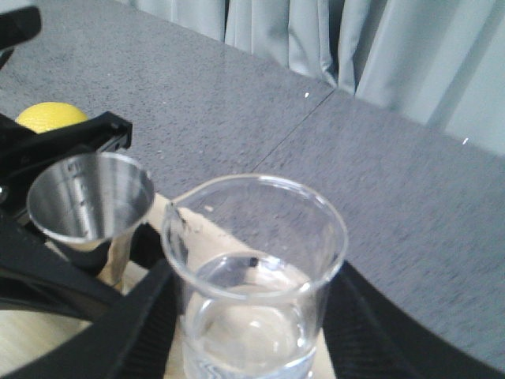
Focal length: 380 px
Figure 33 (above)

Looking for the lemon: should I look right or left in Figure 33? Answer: left
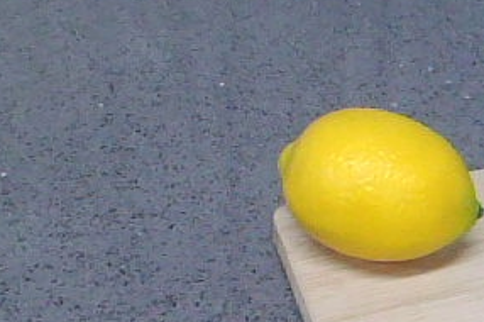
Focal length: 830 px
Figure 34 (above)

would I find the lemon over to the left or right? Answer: right
